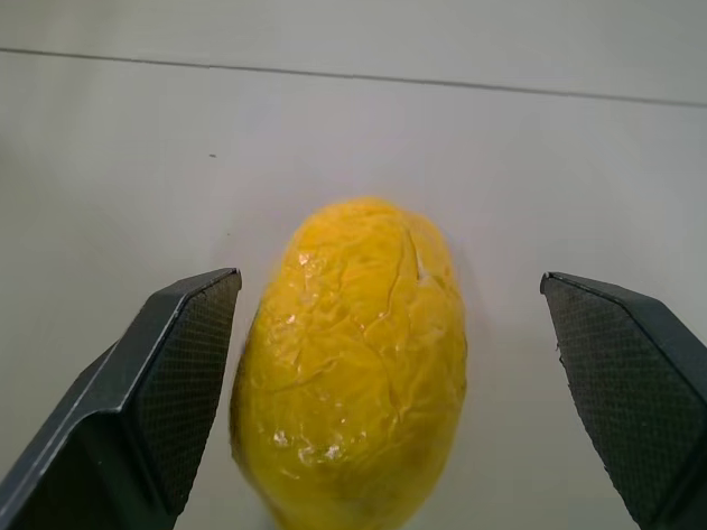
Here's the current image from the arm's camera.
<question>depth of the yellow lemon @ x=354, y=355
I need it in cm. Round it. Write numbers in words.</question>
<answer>seven centimetres</answer>
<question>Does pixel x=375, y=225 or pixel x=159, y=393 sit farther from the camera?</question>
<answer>pixel x=375, y=225</answer>
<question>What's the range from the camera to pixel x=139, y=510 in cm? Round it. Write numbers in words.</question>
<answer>six centimetres</answer>
